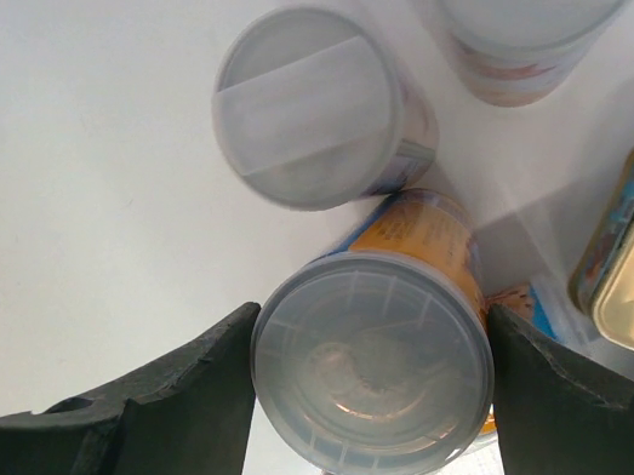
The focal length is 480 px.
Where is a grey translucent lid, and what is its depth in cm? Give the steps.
Position in the image: (372, 362)
Edge pixels: (252, 367), (491, 367)
Apparent span = 491 - 252 = 239 px
Physical span ≈ 6.3 cm
Depth = focal length · physical span / apparent span = 480 · 6.3 / 239 = 12.7 cm
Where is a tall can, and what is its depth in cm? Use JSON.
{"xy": [524, 23], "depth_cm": 13.6}
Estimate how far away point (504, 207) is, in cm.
26.1
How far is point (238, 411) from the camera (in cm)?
11.7
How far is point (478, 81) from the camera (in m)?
0.200
